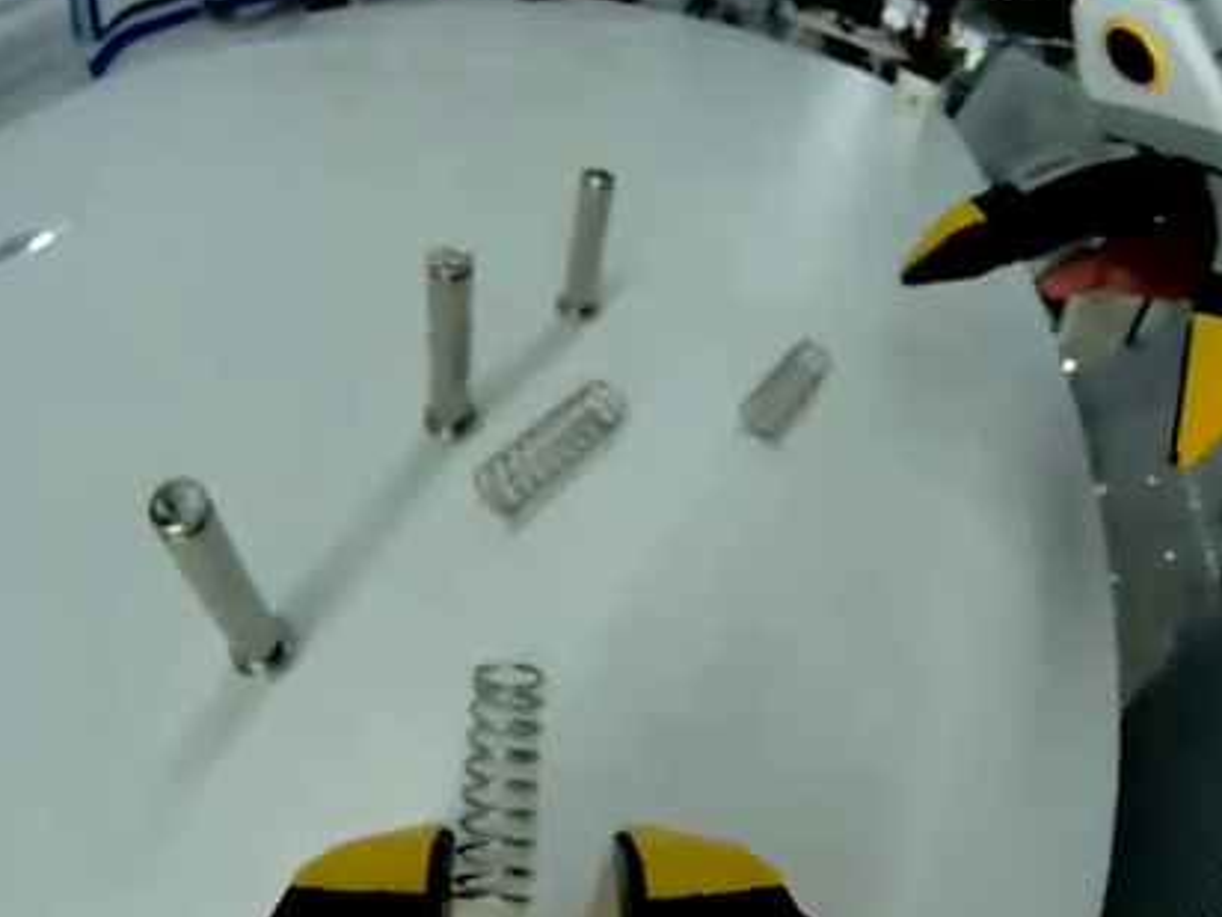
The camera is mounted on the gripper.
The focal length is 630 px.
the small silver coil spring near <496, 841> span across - 1.6 centimetres
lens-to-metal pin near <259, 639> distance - 12.9 centimetres
